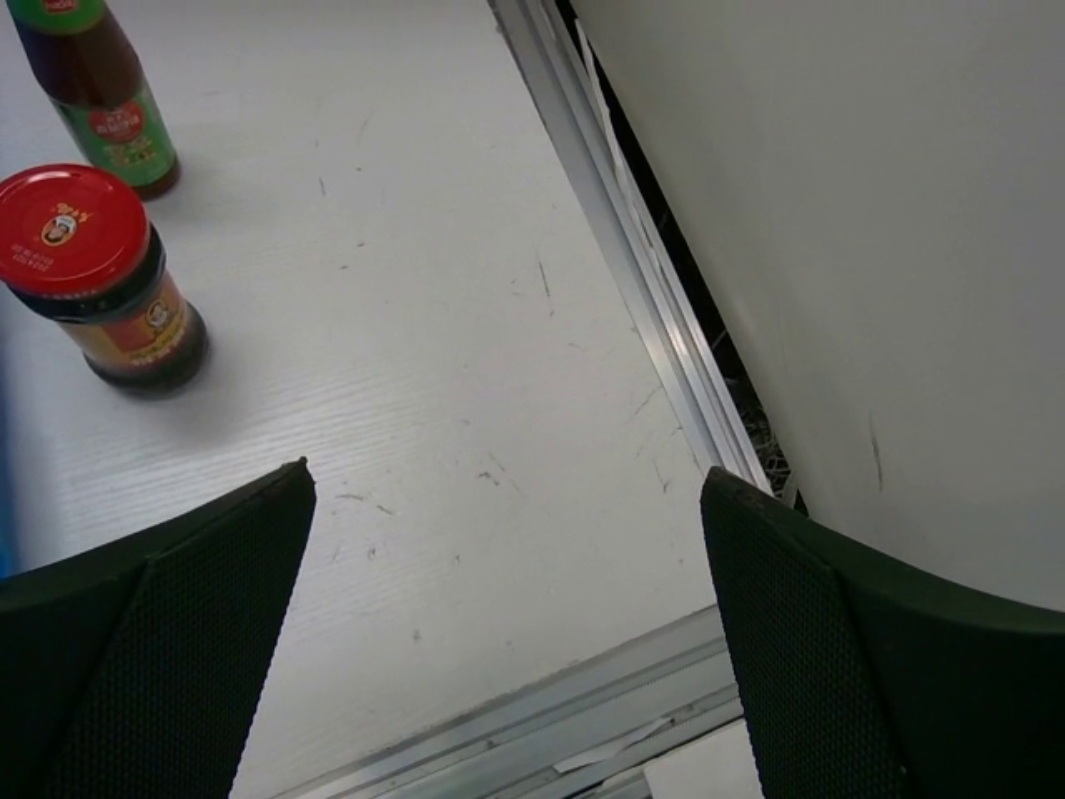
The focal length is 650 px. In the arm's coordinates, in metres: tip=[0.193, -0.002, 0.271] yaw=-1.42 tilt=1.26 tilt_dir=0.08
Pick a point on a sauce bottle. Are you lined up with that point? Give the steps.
Sauce bottle: at (84, 59)
Going straight down, the gripper lands at: (427, 590)
Gap right in the image ≈ -0.202 m
Gap up in the image ≈ 0.251 m
Image right, in the arm's axes = (cos(yaw), sin(yaw)) = (cos(-1.42), sin(-1.42)) = (0.150, -0.989)
Image up, in the arm's axes = (-sin(yaw), cos(yaw)) = (0.989, 0.150)
Move = gap right × image right + gap up × image up = -0.202 × (0.150, -0.989) + 0.251 × (0.989, 0.150) = (0.218, 0.237) m
New position = tip + move = (0.193, -0.002) + (0.218, 0.237) = (0.411, 0.235) m
Distance to move = √(0.218² + 0.237²) = 0.322 m
Lined up (within 0.02 m)? 0.322 ≥ 0.02, so no
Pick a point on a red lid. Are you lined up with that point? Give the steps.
Red lid: at (72, 220)
Going straight down, the gripper lands at: (427, 590)
Gap right in the image ≈ -0.172 m
Gap up in the image ≈ 0.138 m
Image right, in the arm's axes = (cos(yaw), sin(yaw)) = (cos(-1.42), sin(-1.42)) = (0.150, -0.989)
Image up, in the arm's axes = (-sin(yaw), cos(yaw)) = (0.989, 0.150)
Move = gap right × image right + gap up × image up = -0.172 × (0.150, -0.989) + 0.138 × (0.989, 0.150) = (0.111, 0.191) m
New position = tip + move = (0.193, -0.002) + (0.111, 0.191) = (0.304, 0.189) m
Distance to move = √(0.111² + 0.191²) = 0.221 m
Lined up (within 0.02 m)? 0.221 ≥ 0.02, so no
